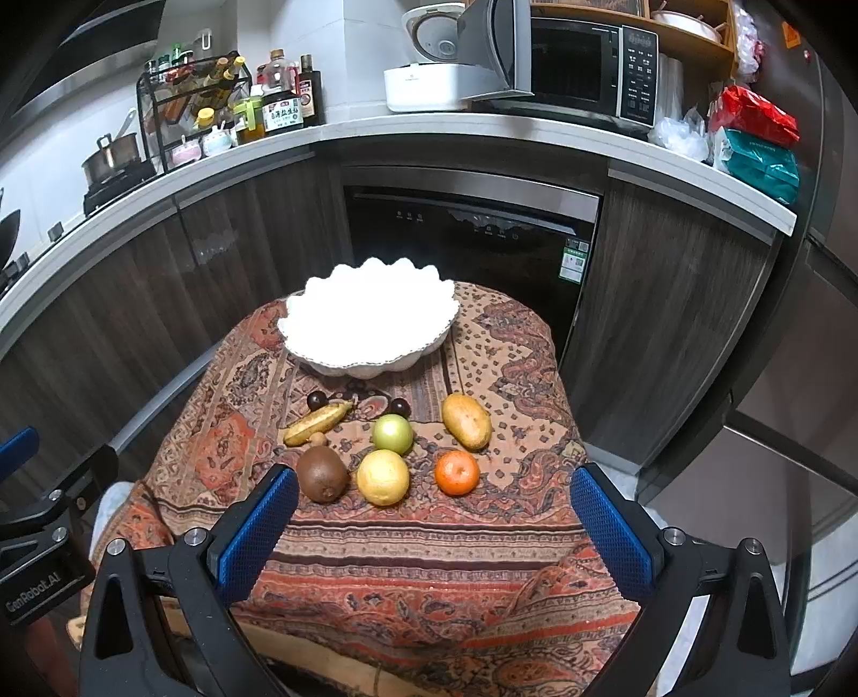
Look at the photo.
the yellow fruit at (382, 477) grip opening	5.4 cm
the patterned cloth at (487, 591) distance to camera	26.4 cm
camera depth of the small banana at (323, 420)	39.9 cm
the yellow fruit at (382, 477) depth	31.2 cm
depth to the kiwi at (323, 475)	31.7 cm
